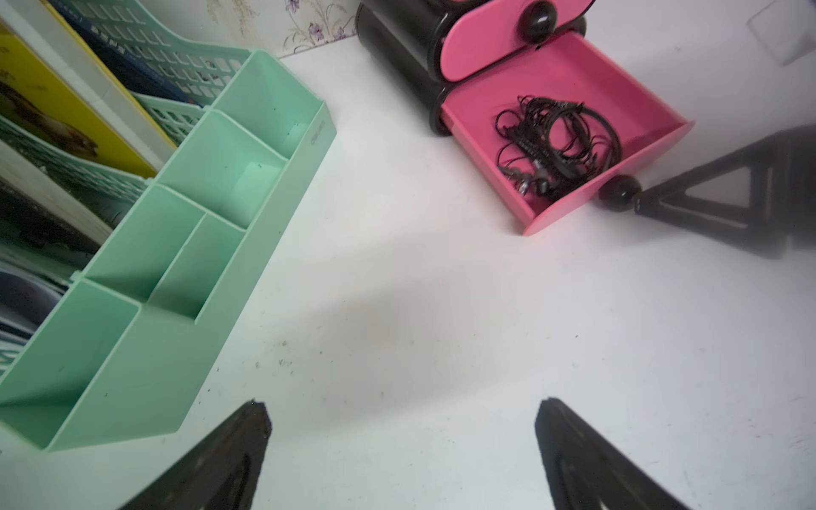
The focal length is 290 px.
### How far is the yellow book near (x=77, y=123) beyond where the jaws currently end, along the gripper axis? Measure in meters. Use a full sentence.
Along the gripper's pointing direction, the yellow book near (x=77, y=123) lies ahead of the fingertips by 0.227 m.

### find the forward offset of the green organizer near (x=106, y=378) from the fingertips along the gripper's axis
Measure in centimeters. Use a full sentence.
Along the gripper's pointing direction, the green organizer near (x=106, y=378) lies ahead of the fingertips by 6.1 cm.

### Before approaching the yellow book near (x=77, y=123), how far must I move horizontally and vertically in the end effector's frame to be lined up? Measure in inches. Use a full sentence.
To line the gripper up with the yellow book near (x=77, y=123) in its own frame, it should move 12.0 in left and 2.7 in up.

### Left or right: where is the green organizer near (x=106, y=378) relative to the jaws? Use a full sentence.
To grasp the green organizer near (x=106, y=378), the jaws have to slide left.

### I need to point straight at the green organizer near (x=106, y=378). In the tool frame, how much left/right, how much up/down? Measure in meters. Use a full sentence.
The alignment correction needed for the green organizer near (x=106, y=378) in the gripper's frame is 0.181 m left and 0.056 m down.

